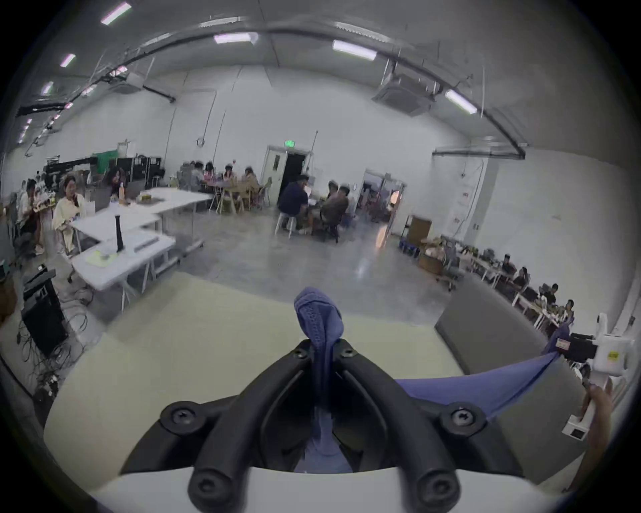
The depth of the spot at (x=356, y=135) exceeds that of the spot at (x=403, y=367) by 4.74 meters.
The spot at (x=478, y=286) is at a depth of 0.92 meters.
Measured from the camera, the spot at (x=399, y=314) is 2.22 meters away.
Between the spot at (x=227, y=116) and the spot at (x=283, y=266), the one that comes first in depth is the spot at (x=283, y=266).
